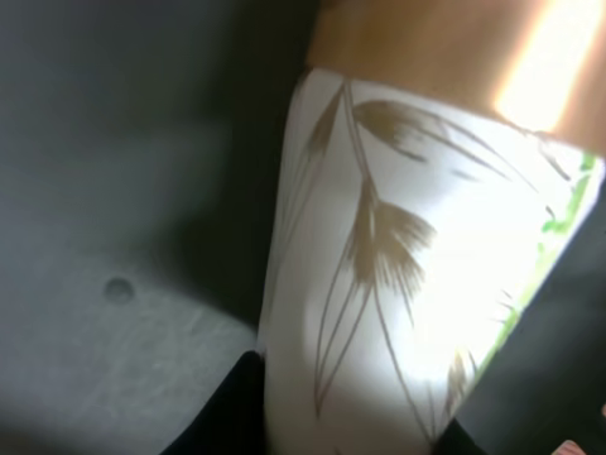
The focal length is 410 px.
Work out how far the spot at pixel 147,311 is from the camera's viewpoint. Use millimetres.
105 mm.
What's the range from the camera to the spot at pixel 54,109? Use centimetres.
Roughly 8.9 cm from the viewpoint.
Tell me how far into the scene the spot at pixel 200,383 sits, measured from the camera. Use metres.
Depth: 0.113 m.
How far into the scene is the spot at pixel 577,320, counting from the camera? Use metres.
Looks like 0.112 m.
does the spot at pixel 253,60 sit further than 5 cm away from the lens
Yes
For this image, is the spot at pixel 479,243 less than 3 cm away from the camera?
No
